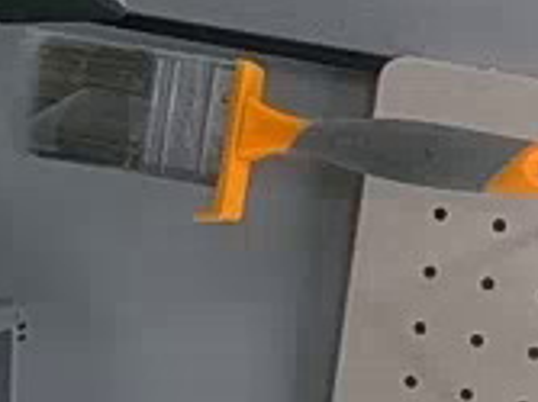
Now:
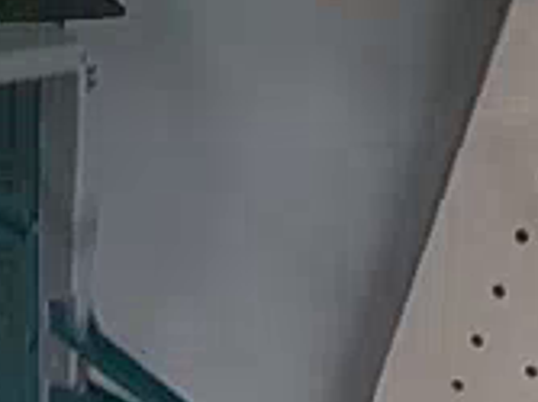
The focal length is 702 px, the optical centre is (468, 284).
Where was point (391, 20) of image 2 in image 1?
[262, 236]
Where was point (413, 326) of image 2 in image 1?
out of view
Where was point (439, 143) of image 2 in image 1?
[322, 324]
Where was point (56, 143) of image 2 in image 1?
out of view
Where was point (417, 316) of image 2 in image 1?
out of view
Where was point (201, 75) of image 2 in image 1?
[90, 317]
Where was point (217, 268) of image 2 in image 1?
out of view
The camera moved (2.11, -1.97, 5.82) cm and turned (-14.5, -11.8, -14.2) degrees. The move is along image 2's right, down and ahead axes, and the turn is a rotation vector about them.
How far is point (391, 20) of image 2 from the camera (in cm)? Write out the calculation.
Match in image 1: (262, 236)
Lens distortion: small
With the camera's turn undone = (262, 236) rotated by (14.5, 11.8, 14.2) degrees = (445, 23)
Disparity in x = 445 − 391 = 54 px
Pixels from centre = 445 − 468 = -23 px
Depth = (focal length × move right − pixels from centre × move ahead) ÷ disparity = (702 × 2.11 − (-23) × 5.82) ÷ 54 = (1481.22 − (-133.86)) ÷ 54 = 1615.08 ÷ 54 = 29.9 cm
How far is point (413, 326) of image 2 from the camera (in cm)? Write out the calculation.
Match in image 1: out of view, so can't triangulate
Depth by eye ≈ 33.6 cm
